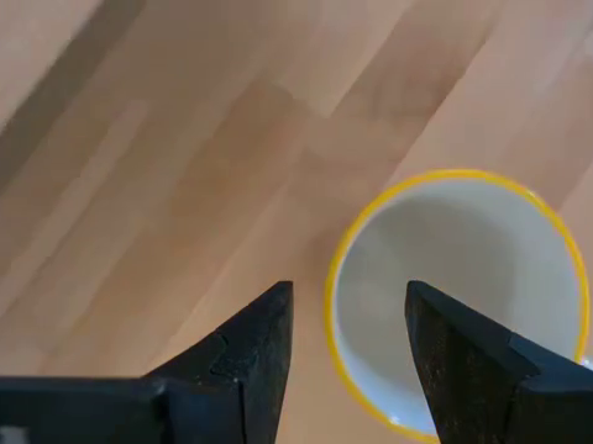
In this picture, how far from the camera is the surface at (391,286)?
Roughly 22.1 cm from the viewpoint.
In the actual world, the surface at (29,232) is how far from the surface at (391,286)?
Looks like 19.8 cm.
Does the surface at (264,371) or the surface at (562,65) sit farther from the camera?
I think the surface at (562,65).
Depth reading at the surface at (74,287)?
Looks like 21.8 cm.
